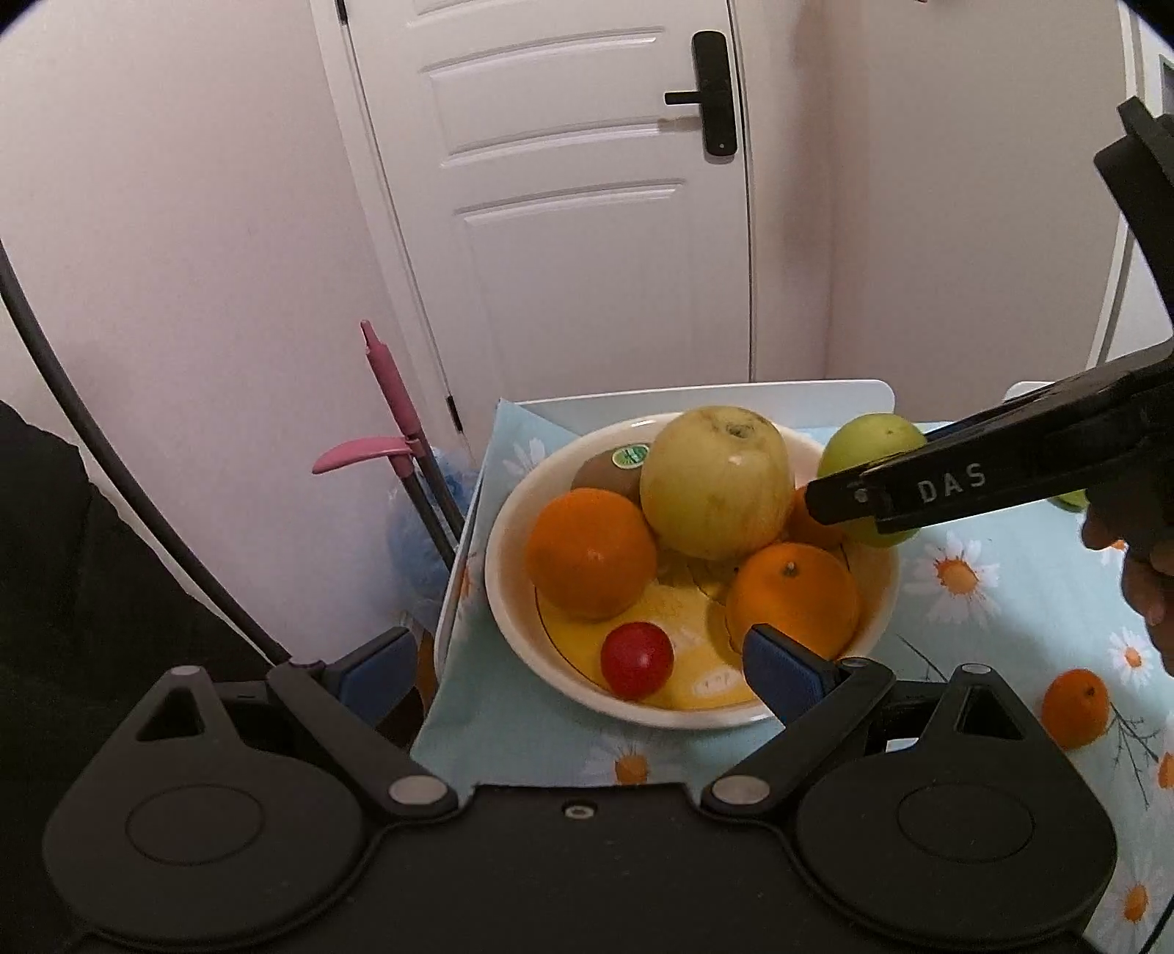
(1) At the same distance, could all of the green apple at pixel (715,478) be captured in a frame sized to just contain the small red fruit at pixel (637,650)?
Solution: No
(2) If a lid made to fit the green apple at pixel (715,478) were put over the small red fruit at pixel (637,650), would it be too small?
Solution: No
(3) If the image is split into two equal columns numbered 0 and 1 from the left, which holds the bowl at pixel (874,568), column 0 or column 1?
Solution: Column 1
(4) If the photo is cropped starting at the lower edge, would the small red fruit at pixel (637,650) be removed before the green apple at pixel (715,478)?
Solution: Yes
